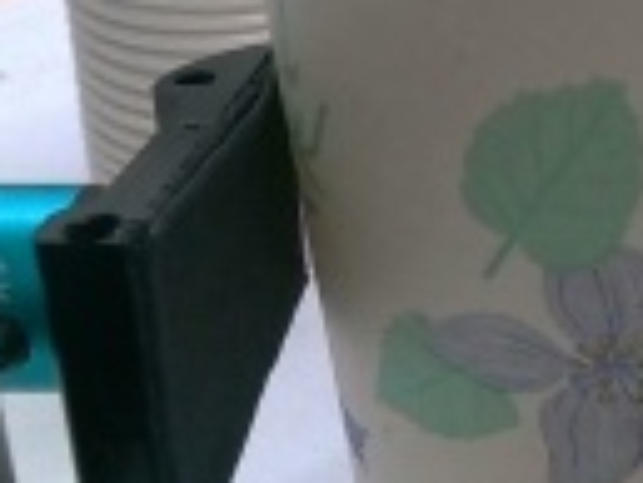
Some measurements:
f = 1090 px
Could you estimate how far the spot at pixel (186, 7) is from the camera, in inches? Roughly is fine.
9 in.
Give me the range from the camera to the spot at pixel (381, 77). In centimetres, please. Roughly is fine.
7 cm.
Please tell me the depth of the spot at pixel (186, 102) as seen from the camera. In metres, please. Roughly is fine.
0.09 m.
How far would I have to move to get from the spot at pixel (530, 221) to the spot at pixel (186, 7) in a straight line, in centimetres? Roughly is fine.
18 cm.
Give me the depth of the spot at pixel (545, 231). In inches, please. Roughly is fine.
3 in.
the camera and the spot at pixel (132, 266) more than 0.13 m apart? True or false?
False.
